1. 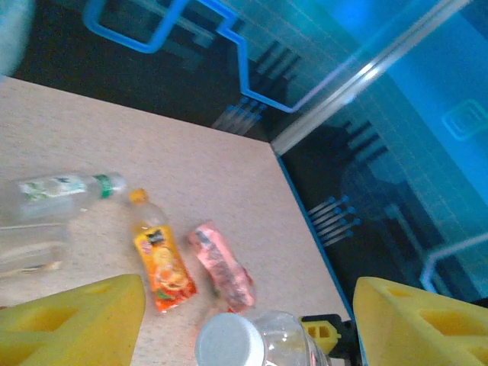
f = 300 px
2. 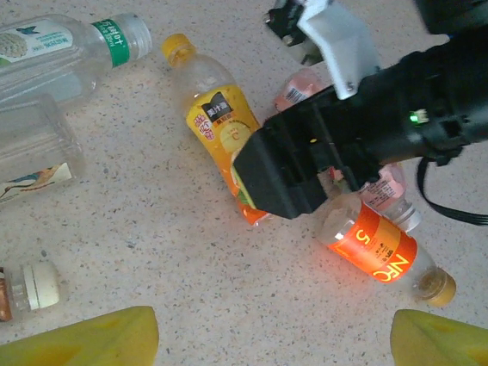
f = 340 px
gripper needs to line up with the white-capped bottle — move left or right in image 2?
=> left
